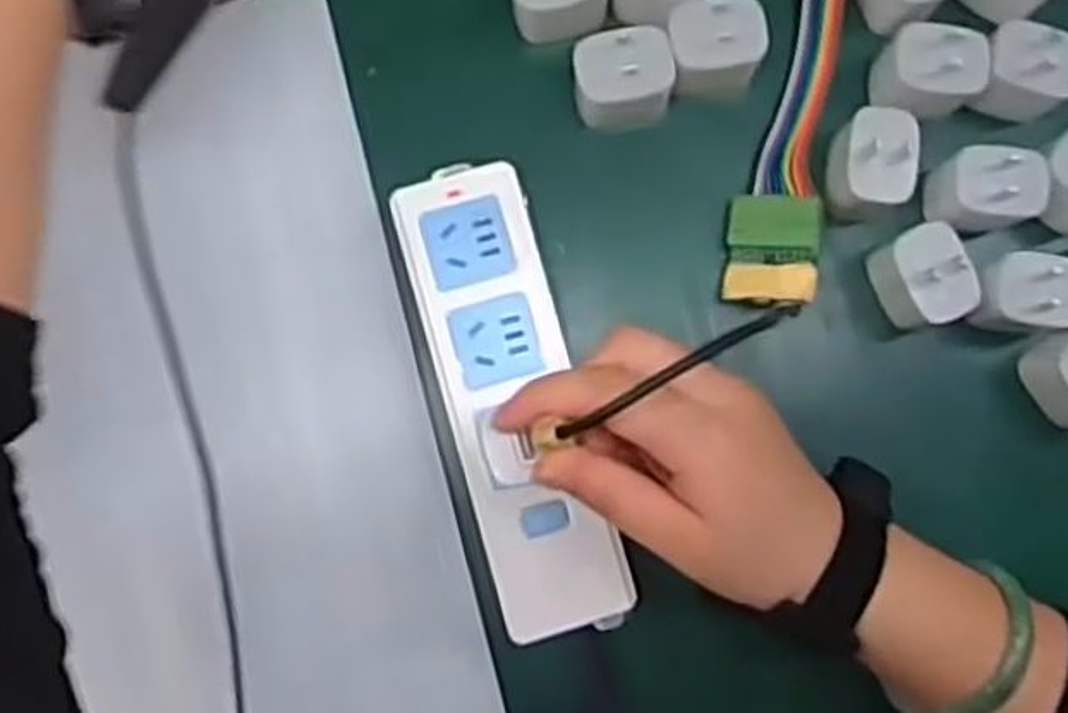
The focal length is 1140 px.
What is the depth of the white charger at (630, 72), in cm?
48.9
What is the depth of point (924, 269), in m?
0.479
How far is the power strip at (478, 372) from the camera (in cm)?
47.6
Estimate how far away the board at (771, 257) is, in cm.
49.6
